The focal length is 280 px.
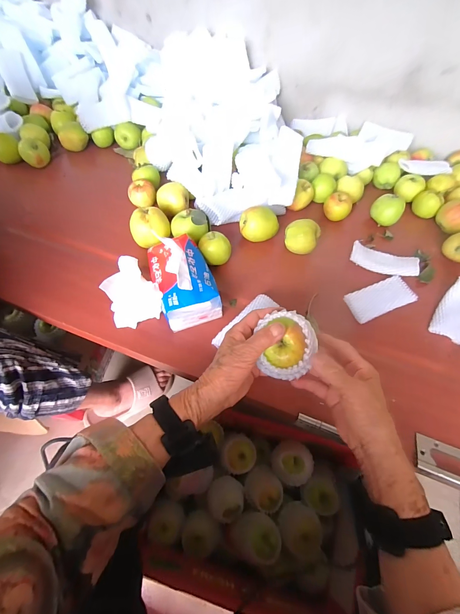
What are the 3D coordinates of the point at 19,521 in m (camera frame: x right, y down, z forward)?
(-0.177, 0.181, 0.235)

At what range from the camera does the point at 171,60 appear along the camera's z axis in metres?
0.698

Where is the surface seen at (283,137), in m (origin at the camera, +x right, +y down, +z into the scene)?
(0.116, -0.370, 0.606)

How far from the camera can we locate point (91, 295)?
504mm

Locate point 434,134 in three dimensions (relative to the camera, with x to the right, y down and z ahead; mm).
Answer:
(515, -434, 702)

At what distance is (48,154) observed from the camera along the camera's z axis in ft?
2.244

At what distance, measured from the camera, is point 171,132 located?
63.3 centimetres

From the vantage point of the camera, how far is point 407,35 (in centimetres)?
60.1

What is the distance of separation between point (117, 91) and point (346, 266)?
0.761 metres

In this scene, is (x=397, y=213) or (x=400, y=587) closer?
(x=400, y=587)

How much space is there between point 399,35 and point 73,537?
1.002m

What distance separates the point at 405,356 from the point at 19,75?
1121mm

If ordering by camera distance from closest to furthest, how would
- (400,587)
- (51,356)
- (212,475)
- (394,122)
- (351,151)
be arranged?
(400,587)
(51,356)
(212,475)
(351,151)
(394,122)

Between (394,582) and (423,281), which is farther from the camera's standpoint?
(423,281)

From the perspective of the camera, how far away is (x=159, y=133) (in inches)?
25.75

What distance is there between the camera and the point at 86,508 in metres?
0.251

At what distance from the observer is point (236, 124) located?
2.056 feet

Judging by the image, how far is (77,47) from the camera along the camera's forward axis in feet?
2.571

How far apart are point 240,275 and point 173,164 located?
0.931ft

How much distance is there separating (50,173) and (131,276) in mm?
473

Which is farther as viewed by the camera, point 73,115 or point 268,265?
point 73,115

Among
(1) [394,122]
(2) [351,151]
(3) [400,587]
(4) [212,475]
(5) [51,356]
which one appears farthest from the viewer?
(1) [394,122]

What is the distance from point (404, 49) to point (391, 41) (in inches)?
1.35
